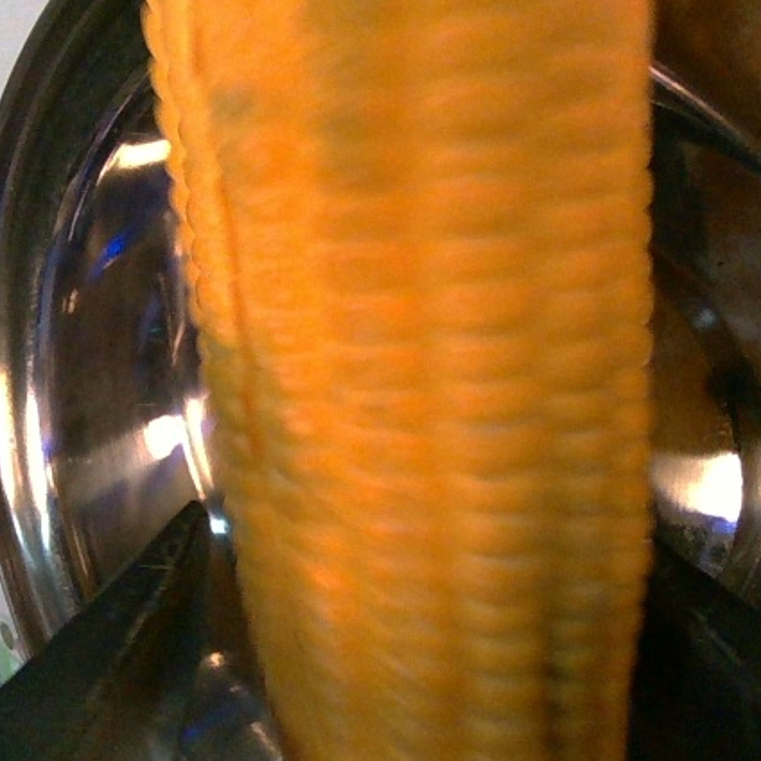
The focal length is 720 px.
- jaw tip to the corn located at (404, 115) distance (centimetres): 6
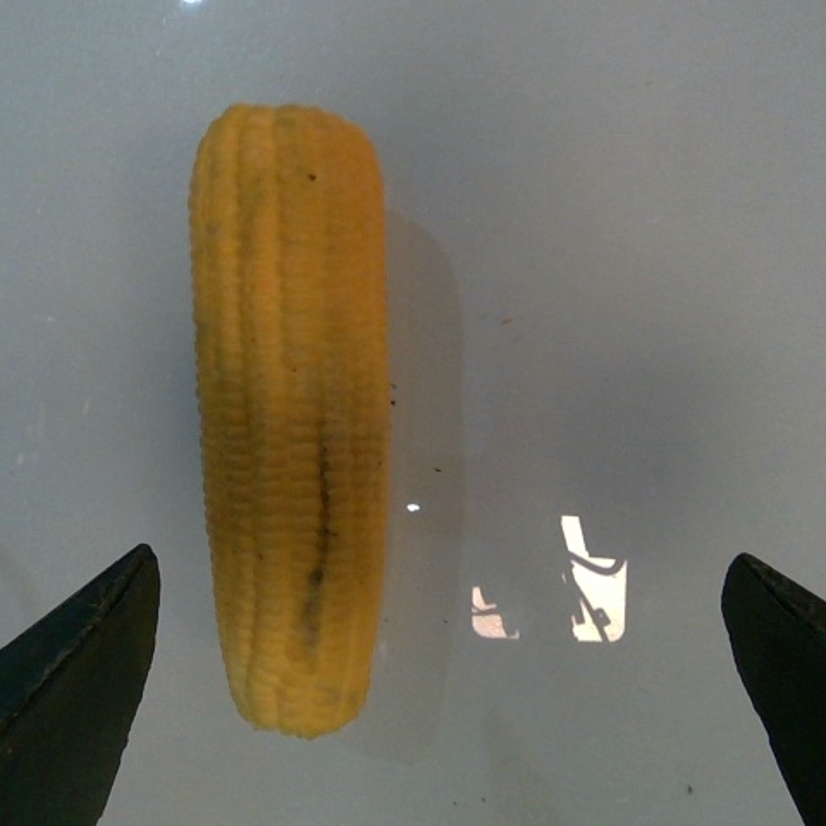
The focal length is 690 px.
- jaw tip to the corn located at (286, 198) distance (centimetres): 9
